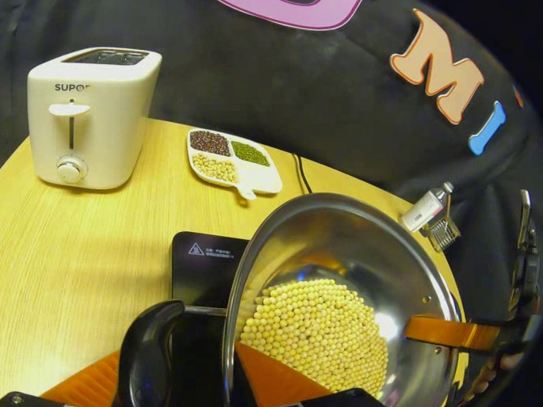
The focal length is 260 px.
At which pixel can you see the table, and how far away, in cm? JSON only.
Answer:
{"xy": [40, 263], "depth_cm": 14.9}

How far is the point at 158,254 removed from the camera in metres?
0.225

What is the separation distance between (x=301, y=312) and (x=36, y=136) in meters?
0.316

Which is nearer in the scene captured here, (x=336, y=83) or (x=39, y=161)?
(x=39, y=161)

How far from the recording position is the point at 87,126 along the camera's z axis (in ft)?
0.577

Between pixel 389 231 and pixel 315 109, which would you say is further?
pixel 315 109

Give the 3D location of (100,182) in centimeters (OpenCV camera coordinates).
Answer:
(-18.2, -3.2, 22.9)

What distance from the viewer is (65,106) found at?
150 mm

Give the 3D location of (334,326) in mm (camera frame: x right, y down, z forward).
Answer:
(68, 121, 204)

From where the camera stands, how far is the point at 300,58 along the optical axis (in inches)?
15.41

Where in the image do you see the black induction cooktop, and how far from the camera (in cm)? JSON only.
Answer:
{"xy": [205, 261], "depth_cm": 19.7}

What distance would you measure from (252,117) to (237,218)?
0.858 feet

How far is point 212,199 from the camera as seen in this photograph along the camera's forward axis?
0.319 metres

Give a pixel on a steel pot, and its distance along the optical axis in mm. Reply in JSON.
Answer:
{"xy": [349, 263], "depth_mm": 242}

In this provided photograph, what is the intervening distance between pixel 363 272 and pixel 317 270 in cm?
5.6

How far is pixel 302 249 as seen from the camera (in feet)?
0.695

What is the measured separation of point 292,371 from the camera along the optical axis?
0.308 ft

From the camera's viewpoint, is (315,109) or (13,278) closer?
(13,278)

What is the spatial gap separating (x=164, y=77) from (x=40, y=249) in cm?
36.7

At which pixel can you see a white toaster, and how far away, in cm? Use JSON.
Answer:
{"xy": [92, 116], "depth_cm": 17.2}

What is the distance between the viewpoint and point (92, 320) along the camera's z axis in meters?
0.145
